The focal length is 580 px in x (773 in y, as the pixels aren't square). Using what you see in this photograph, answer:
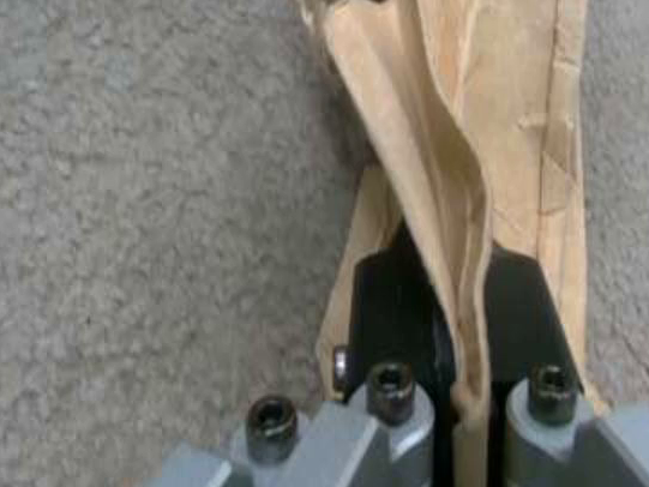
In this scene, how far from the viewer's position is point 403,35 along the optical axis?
130 millimetres

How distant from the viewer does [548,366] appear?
3.75 inches

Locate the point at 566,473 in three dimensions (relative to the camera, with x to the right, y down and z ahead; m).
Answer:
(0.035, 0.025, 0.081)

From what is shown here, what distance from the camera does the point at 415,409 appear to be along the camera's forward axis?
91 millimetres

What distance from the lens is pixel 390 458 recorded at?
85mm

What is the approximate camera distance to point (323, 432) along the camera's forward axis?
80 millimetres

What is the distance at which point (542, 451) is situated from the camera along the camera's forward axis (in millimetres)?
83

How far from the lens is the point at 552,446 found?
0.08 metres

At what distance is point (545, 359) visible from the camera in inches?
3.79

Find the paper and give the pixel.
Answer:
(452, 66)
